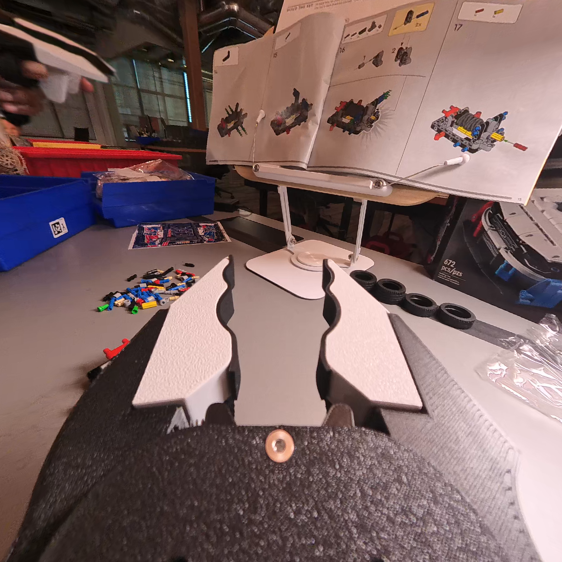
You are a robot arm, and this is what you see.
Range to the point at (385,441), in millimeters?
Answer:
51 millimeters.
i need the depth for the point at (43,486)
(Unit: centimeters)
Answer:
4.7 centimeters.
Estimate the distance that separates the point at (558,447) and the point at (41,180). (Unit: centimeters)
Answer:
90.6 centimeters.
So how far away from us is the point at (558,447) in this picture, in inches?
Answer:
7.4 inches.
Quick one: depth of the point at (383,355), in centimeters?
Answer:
7.4 centimeters.
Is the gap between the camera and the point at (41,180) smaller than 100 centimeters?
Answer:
Yes.
